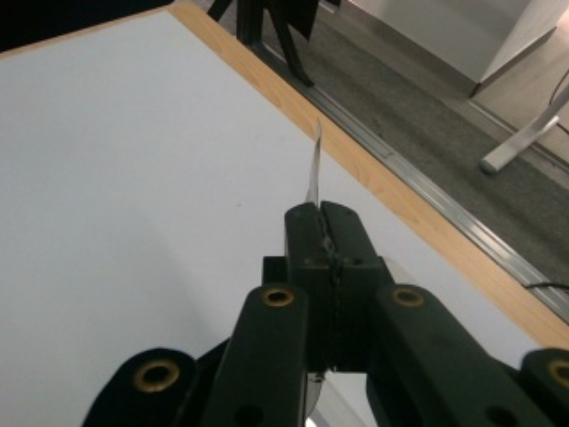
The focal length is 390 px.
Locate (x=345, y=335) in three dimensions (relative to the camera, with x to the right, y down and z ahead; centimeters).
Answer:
(1.3, 2.5, 8.0)

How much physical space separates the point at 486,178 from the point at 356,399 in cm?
122.1

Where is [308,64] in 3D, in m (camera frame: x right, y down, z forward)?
(0.098, -0.605, 1.571)

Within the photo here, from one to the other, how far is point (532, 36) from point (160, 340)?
76.72 inches

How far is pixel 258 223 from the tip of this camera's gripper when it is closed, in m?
0.293

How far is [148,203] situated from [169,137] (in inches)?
3.69

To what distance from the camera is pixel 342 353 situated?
8.1 cm

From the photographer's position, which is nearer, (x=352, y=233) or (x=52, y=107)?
(x=352, y=233)

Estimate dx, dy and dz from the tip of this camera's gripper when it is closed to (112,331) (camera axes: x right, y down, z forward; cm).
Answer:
(-15.4, 9.4, 21.4)

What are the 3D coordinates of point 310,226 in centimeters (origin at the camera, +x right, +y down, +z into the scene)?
(0.7, 0.4, 10.3)

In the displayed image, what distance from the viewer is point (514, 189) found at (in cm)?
131.3

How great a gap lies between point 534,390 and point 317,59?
1.684 metres

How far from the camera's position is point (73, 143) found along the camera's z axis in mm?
428

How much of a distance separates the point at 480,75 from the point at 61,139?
155.3cm

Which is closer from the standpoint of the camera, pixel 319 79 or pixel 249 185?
pixel 249 185

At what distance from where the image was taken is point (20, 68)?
0.479 metres

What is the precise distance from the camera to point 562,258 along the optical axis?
1.177 meters

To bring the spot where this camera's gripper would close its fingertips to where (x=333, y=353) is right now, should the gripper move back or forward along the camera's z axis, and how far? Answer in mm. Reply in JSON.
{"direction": "back", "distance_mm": 32}

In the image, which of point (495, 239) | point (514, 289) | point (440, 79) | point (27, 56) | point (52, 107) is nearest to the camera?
point (514, 289)

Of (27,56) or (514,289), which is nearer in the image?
(514,289)

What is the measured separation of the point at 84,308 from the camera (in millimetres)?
333

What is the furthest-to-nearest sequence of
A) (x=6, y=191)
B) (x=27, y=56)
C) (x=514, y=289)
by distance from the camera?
(x=27, y=56), (x=514, y=289), (x=6, y=191)

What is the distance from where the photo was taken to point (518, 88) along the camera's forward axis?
5.402 ft

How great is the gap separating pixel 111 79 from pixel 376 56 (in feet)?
4.640

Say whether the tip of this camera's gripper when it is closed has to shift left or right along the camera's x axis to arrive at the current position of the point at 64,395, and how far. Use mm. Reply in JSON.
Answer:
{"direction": "left", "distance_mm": 178}

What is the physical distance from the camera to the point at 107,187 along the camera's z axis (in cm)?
40.3

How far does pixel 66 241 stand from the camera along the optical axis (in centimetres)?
36.5
